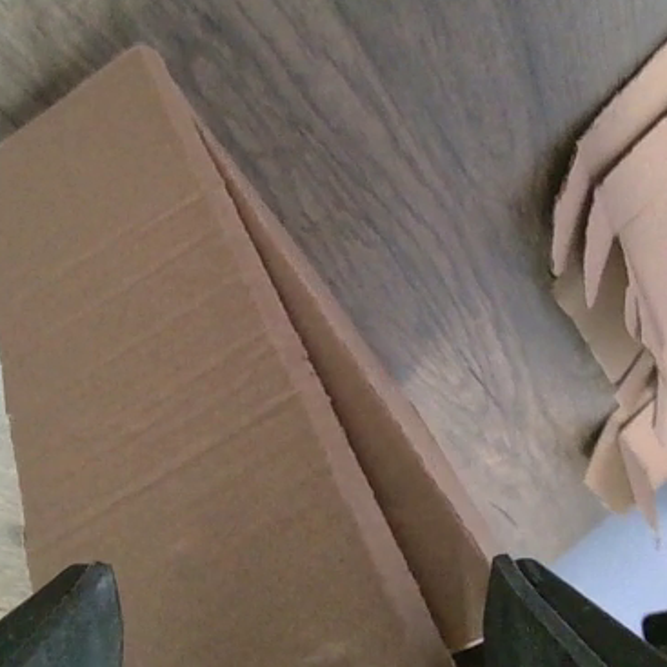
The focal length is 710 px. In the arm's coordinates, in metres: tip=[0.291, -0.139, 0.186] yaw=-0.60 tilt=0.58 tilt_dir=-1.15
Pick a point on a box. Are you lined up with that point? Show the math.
Box: pixel (217, 444)
Spot straight below the gripper: (63, 208)
Offset right in the picture ~ 0.004 m
Offset up in the picture ~ -0.011 m
Picture right, in the arm's axes = (cos(yaw), sin(yaw)) = (cos(-0.60), sin(-0.60)) = (0.825, -0.565)
Picture up, in the arm's axes = (-sin(yaw), cos(yaw)) = (0.565, 0.825)
Move = offset right * picture right + offset up * picture up = 0.004 * (0.825, -0.565) + (-0.011) * (0.565, 0.825) = (-0.003, -0.011) m
New position = tip + move = (0.291, -0.139) + (-0.003, -0.011) = (0.288, -0.150) m
Length of the move = sqrt((-0.003)**2 + (-0.011)**2) = 0.011 m
Lined up (within 0.02 m)? 0.011 < 0.02, so yes
